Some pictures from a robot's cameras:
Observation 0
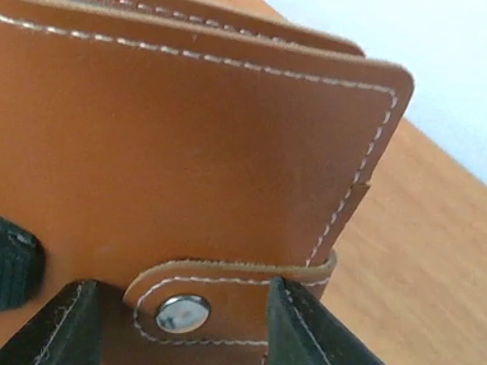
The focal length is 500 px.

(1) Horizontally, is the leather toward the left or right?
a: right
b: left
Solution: b
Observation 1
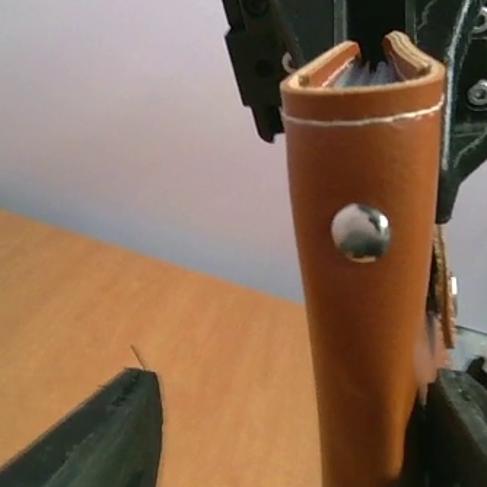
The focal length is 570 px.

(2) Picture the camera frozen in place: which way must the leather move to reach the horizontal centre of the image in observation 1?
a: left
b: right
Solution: a
